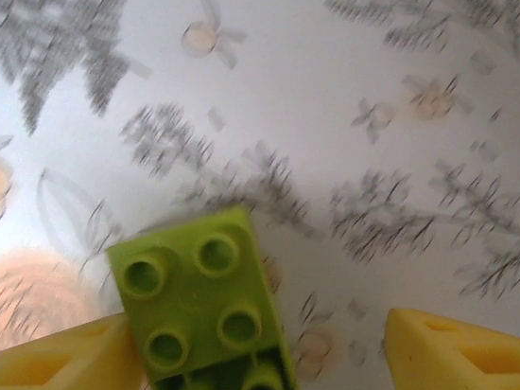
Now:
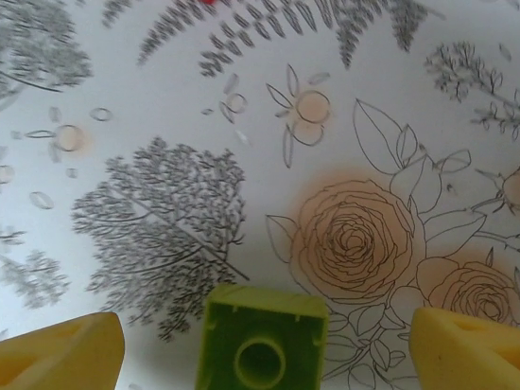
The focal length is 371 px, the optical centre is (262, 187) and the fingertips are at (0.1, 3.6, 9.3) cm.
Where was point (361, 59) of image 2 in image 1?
[47, 124]
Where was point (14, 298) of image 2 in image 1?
out of view
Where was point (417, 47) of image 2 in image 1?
[113, 111]
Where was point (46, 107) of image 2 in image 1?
out of view
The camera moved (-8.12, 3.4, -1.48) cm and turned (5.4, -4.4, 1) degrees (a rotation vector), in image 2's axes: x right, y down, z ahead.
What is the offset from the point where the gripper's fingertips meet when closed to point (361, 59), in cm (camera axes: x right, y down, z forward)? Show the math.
Same point in image 1: (47, 124)
Lens distortion: small
With the camera's turn undone = (47, 124) rotated by (-5.4, 4.4, -1) degrees = (85, 165)
Parallax in x = 85 - 361 = -276 px
Pixels from centre = 85 - 262 = -177 px
Depth = (focal length * move right - pixels from centre * move ahead) / parallax = (371 * (-8.12) - (-177) * (-1.48)) / (-276) = (-3012.52 - 261.96) / (-276) = -3274.48 / (-276) = 11.9 cm
Right of the camera = (x - centre x) * depth / focal length = (361 - 262) * 11.9 / 371 = 3.2 cm
Down from the camera = (y - centre y) * depth / focal length = (59 - 187) * 11.9 / 371 = -4.1 cm
Offset = (right, down, depth) - fingertips = (3.2, -4.1, 11.9) - (0.1, 3.6, 9.3) = (3.1, -7.7, 2.6) cm
Between the fingers? no
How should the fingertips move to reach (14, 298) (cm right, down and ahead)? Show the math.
Same point in image 1: out of view, so can't triangulate
Depth by eye ≈ 12.1 cm
Right of the camera = (x - centre x) * depth / focal length = (14 - 262) * 12.1 / 371 = -8.1 cm
Down from the camera = (y - centre y) * depth / focal length = (298 - 187) * 12.1 / 371 = 3.6 cm
Offset = (right, down, depth) - fingertips = (-8.1, 3.6, 12.1) - (0.1, 3.6, 9.3) = (-8.2, 0.0, 2.8) cm
Between the fingers? no
